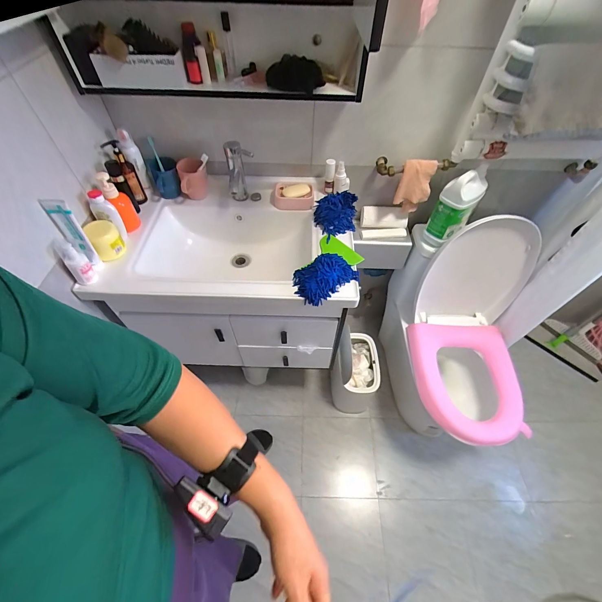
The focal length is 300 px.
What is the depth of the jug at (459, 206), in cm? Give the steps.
Edge pixels: (485, 165), (433, 247)
Physical span ≈ 29.2 cm
Span in pixels = sqrt((485 - 433)^2 + (247 - 165)^2) = 97 px
Distance = focal length * physical span / span in pixels = 300 * 29.2 / 97 = 90.3 cm
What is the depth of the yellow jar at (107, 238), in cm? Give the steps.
Edge pixels: (94, 220), (117, 259)
Physical span ≈ 11.7 cm
Span in pixels = sqrt((117 - 94)^2 + (259 - 220)^2) = 45 px
Distance = focal length * physical span / span in pixels = 300 * 11.7 / 45 = 78.0 cm
